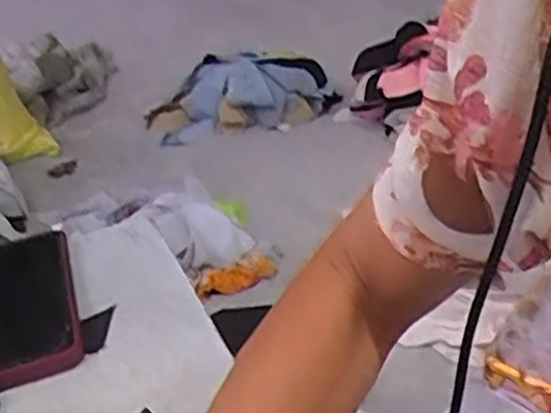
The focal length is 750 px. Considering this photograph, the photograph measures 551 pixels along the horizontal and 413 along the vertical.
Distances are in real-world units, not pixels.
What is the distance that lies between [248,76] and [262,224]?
50.8 cm

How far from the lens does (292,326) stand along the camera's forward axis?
1.218 ft

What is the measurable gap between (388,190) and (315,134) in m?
1.344

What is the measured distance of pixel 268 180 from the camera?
153.0cm

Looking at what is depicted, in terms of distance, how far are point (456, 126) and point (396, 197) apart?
0.047 metres

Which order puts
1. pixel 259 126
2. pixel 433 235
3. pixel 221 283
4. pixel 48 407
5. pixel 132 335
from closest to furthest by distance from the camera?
pixel 433 235 → pixel 48 407 → pixel 132 335 → pixel 221 283 → pixel 259 126

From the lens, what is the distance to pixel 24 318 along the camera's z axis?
553 mm

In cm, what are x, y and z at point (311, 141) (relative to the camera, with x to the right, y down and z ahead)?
(8.0, -14.3, 166.5)

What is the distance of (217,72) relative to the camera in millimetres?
1802

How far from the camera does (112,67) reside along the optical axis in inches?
89.82

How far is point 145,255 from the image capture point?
59.4 cm

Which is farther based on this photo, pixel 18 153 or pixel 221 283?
pixel 18 153

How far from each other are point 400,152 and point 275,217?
3.533 ft

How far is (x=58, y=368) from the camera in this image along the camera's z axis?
0.482 metres

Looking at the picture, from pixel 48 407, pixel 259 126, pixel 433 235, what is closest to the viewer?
pixel 433 235

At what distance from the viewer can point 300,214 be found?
1449mm

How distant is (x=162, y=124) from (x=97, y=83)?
48.1 centimetres

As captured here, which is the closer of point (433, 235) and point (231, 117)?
point (433, 235)

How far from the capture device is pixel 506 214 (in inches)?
11.59

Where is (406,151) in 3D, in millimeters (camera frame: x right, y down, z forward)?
(61, -26, 348)

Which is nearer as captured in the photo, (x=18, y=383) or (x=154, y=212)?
(x=18, y=383)

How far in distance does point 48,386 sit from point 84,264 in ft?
0.395

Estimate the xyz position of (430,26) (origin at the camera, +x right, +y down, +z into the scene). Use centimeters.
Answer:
(32.5, -37.8, 157.4)
